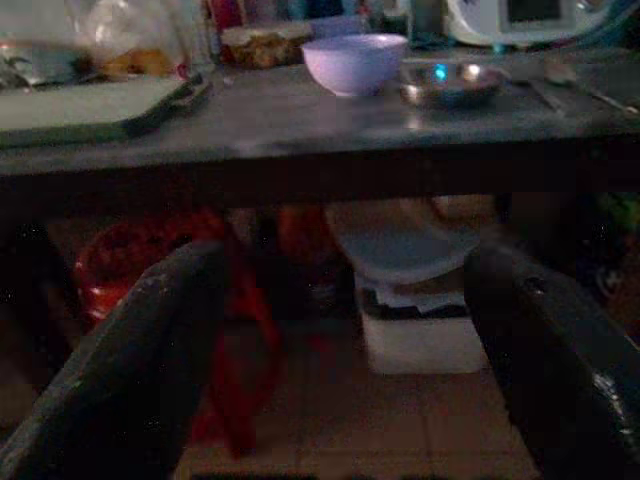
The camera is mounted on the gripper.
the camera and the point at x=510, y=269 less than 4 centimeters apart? no
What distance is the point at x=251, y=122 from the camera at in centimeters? It's 46.6 centimeters away.
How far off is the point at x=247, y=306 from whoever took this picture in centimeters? 96.1 centimeters from the camera.
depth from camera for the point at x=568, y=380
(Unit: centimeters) I'd say 6.2 centimeters.
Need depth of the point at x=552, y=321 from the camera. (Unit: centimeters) Approximately 6.6 centimeters.
